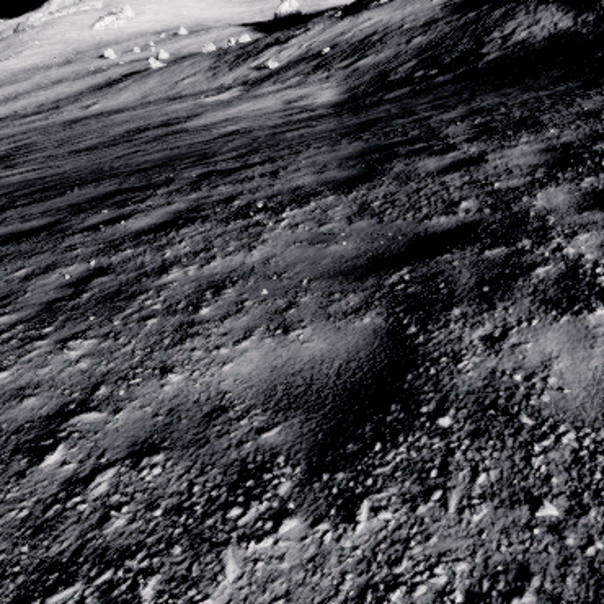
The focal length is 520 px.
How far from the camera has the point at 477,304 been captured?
2785mm

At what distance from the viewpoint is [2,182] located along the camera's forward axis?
43.7 ft

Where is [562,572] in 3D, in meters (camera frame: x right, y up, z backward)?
(0.72, -0.75, -1.43)

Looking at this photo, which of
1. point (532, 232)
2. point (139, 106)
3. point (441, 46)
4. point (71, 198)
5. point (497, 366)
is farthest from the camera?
point (139, 106)

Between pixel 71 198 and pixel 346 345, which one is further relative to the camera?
pixel 71 198

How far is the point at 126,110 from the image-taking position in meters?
33.5

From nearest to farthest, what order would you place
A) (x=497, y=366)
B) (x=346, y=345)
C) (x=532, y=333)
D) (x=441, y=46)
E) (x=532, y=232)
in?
(x=497, y=366)
(x=532, y=333)
(x=346, y=345)
(x=532, y=232)
(x=441, y=46)

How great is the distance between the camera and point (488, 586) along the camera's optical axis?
1.43 m

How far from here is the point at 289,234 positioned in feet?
14.9

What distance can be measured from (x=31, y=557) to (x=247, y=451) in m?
0.83

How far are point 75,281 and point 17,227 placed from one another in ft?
10.9

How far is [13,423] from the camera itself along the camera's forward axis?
8.55 feet

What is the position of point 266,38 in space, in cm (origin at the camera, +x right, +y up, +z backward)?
(-298, 2253, -4491)

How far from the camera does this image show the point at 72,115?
4078 centimetres

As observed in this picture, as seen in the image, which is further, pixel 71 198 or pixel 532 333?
pixel 71 198

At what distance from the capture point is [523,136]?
633 cm

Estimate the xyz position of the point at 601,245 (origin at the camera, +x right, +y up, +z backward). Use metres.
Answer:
(1.81, 0.34, -3.13)

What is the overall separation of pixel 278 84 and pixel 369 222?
86.6 ft

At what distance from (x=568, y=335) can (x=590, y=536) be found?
1093 mm

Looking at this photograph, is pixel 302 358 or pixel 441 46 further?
pixel 441 46

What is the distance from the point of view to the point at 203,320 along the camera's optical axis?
10.7 ft

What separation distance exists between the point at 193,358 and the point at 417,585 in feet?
5.67

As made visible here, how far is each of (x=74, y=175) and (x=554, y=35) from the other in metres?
18.1
